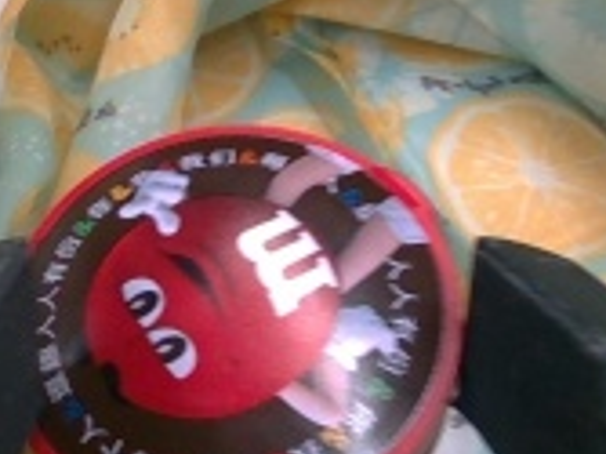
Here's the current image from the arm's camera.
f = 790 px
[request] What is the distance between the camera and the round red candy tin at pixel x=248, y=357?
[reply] around 10.4 cm
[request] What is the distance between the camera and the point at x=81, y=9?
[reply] around 18.7 cm
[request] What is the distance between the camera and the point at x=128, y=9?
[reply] around 18.0 cm
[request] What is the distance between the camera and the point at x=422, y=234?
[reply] around 11.4 cm
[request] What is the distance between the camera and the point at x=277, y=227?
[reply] around 11.5 cm
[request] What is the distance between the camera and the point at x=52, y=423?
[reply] around 9.0 cm
